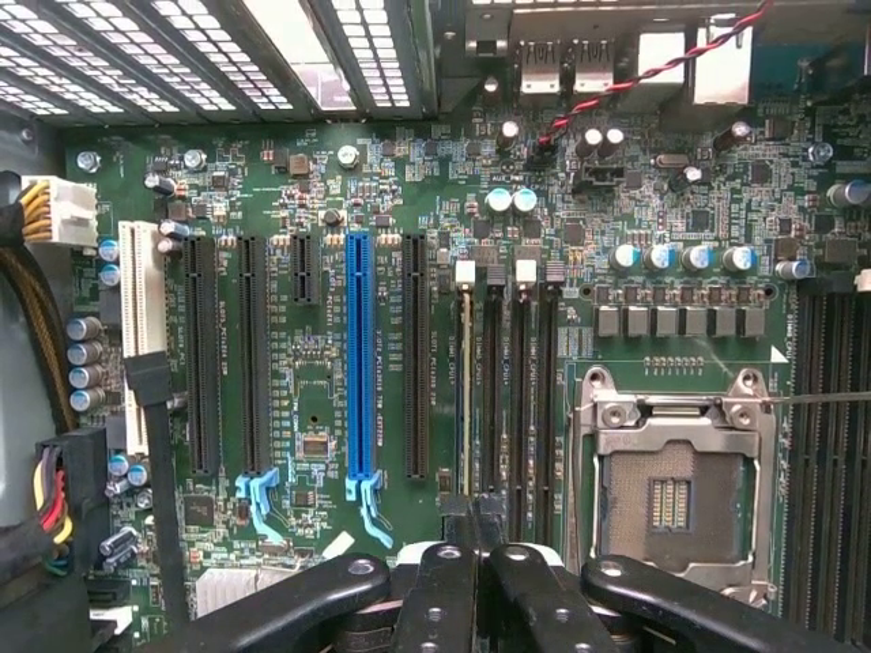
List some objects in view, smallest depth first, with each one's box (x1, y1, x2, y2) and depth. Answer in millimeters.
1. silver cylindrical capacitor: [712, 121, 753, 152]; 183 mm
2. silver cylindrical capacitor: [597, 128, 625, 159]; 184 mm
3. silver cylindrical capacitor: [576, 128, 604, 159]; 185 mm
4. silver cylindrical capacitor: [497, 120, 520, 151]; 186 mm
5. silver cylindrical capacitor: [826, 180, 871, 208]; 187 mm
6. silver cylindrical capacitor: [723, 246, 755, 272]; 189 mm
7. silver cylindrical capacitor: [680, 245, 712, 272]; 190 mm
8. black flat cable: [124, 351, 189, 631]; 190 mm
9. silver cylindrical capacitor: [774, 260, 812, 282]; 190 mm
10. silver cylindrical capacitor: [610, 244, 640, 272]; 191 mm
11. white expansion slot: [118, 222, 166, 454]; 195 mm
12. black memory slot: [403, 234, 430, 479]; 196 mm
13. black expansion slot: [182, 237, 220, 475]; 197 mm
14. black expansion slot: [238, 237, 271, 473]; 199 mm
15. silver cylindrical capacitor: [143, 171, 177, 197]; 200 mm
16. blue expansion slot: [346, 233, 376, 482]; 201 mm
17. silver cylindrical capacitor: [67, 341, 103, 366]; 204 mm
18. silver cylindrical capacitor: [65, 316, 102, 341]; 204 mm
19. silver cylindrical capacitor: [68, 365, 105, 389]; 204 mm
20. silver cylindrical capacitor: [69, 388, 106, 412]; 205 mm

